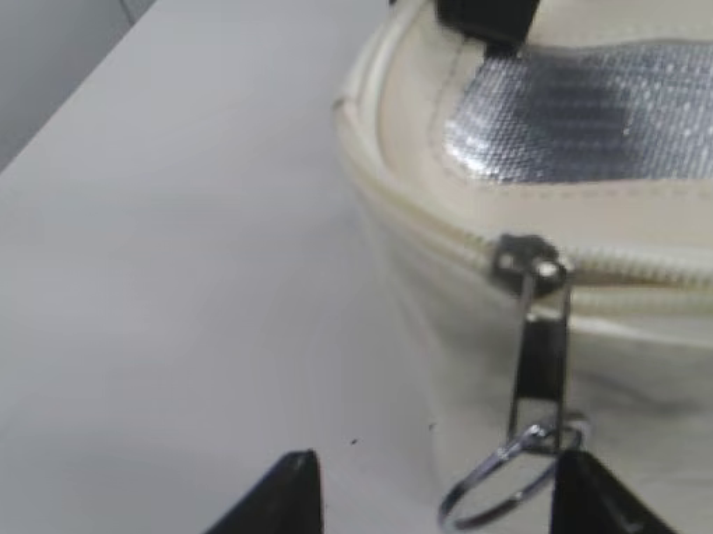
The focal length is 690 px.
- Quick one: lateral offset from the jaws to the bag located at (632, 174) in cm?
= 3.3 to the right
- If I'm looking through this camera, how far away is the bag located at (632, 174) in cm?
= 11.3
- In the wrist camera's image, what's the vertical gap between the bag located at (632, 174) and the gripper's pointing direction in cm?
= 5.4 up
